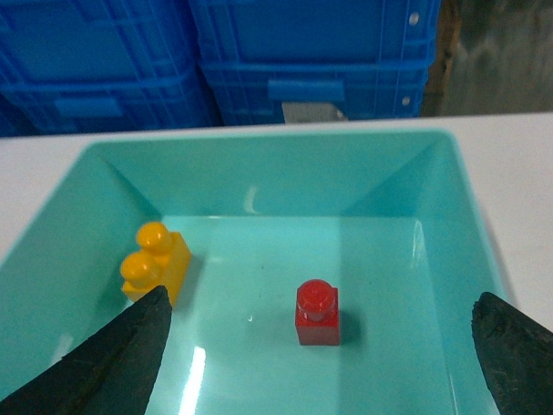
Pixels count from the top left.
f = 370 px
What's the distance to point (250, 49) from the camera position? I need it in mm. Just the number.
487
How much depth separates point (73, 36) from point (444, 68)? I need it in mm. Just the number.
391
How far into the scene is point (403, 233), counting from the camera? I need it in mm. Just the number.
331
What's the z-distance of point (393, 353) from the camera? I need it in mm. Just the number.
262
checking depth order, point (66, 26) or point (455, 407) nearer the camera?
point (455, 407)
